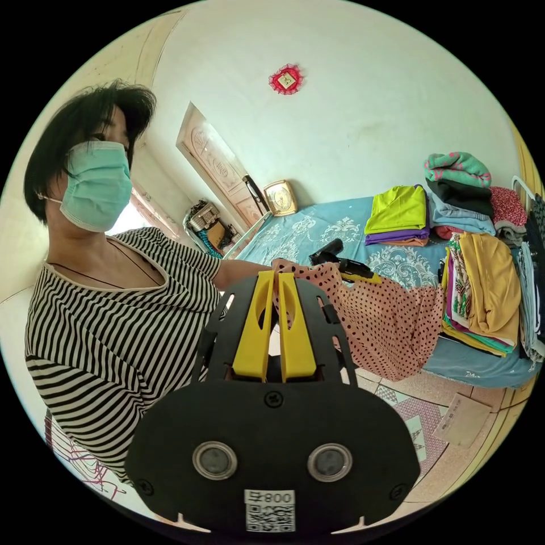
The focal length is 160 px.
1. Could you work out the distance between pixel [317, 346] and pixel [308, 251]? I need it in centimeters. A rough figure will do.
102 cm
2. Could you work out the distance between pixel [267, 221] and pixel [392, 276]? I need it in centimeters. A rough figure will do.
156 cm
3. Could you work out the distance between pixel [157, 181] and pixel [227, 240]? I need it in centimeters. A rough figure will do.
234 cm
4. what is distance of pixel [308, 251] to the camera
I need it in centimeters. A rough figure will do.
105 cm
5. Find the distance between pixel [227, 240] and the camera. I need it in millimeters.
3002 mm
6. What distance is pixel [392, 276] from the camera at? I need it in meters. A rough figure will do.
0.59 m
